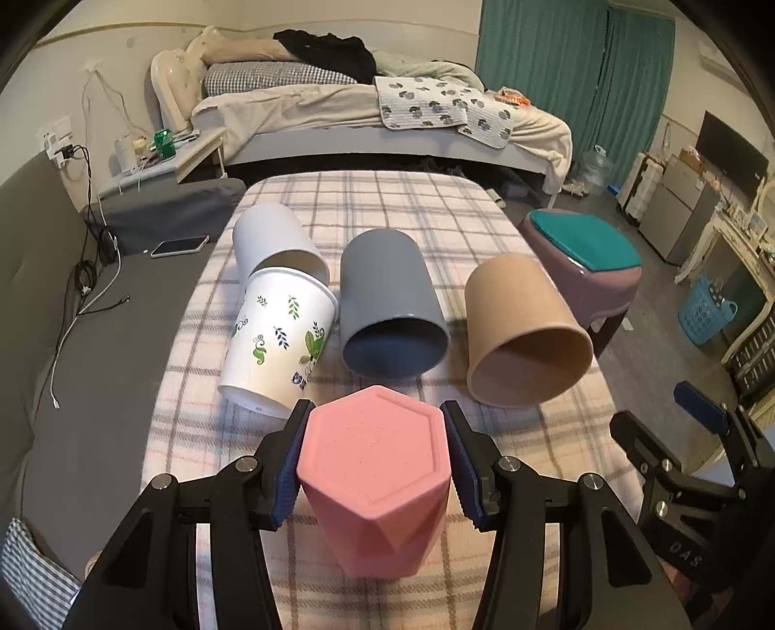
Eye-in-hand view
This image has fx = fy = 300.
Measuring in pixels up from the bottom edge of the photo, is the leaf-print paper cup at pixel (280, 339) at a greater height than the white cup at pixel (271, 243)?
No

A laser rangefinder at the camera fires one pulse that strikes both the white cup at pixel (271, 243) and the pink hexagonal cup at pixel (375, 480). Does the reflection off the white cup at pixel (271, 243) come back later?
Yes

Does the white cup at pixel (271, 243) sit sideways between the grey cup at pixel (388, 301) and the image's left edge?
Yes

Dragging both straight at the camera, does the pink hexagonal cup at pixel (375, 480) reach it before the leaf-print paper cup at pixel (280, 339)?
Yes

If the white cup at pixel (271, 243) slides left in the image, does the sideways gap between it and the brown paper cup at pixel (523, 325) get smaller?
No

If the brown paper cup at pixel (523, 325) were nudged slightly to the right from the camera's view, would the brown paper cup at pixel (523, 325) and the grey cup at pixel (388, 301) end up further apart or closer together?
Further apart

